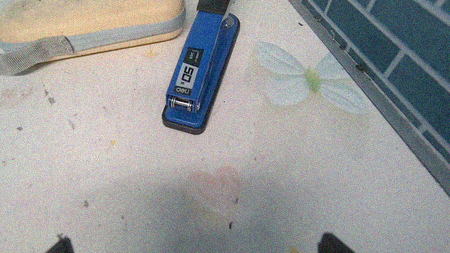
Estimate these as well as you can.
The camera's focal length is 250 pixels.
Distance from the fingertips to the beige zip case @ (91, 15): 8.1 inches.
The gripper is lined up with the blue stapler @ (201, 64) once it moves 0.3 inches to the right and 1.1 inches up.
